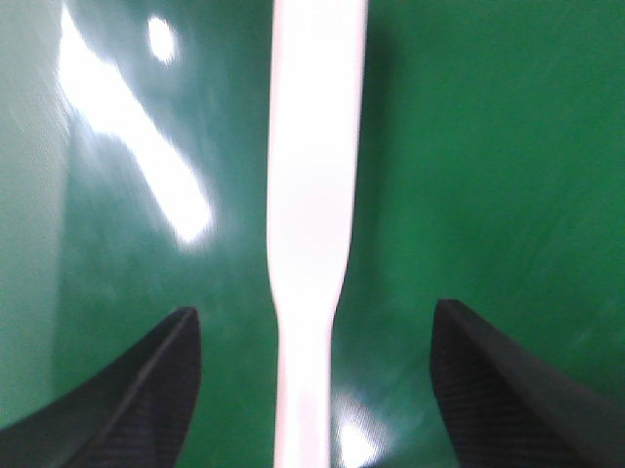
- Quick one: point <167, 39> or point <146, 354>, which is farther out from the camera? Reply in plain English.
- Point <167, 39> is deeper.
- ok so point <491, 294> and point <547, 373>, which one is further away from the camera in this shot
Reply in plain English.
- That would be point <491, 294>.
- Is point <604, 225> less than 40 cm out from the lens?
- yep
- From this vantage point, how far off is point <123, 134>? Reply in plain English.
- About 26.7 cm from the camera.
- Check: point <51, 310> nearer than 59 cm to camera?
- yep
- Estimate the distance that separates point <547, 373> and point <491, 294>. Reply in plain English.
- The distance is about 18.8 cm.
